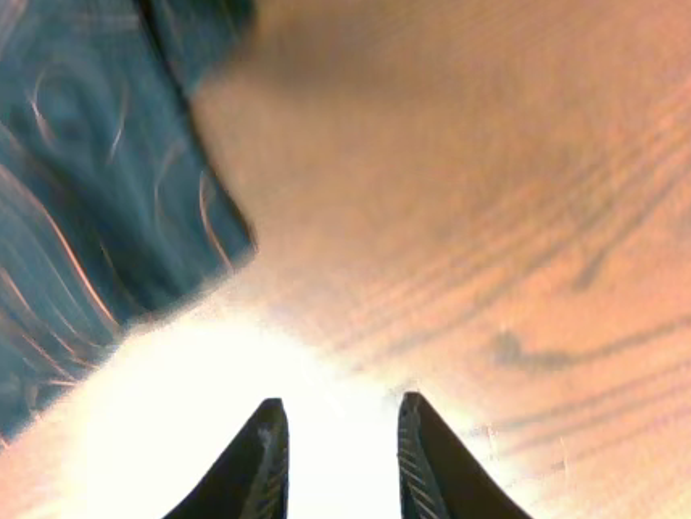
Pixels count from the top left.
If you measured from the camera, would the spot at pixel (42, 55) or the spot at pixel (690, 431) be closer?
the spot at pixel (42, 55)
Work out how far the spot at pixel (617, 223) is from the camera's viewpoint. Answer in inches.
10.6in
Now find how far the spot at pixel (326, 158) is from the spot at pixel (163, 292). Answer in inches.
3.9in
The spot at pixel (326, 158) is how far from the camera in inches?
9.7in
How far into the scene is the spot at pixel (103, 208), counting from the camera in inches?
9.3in
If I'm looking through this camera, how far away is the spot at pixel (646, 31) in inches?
10.1in
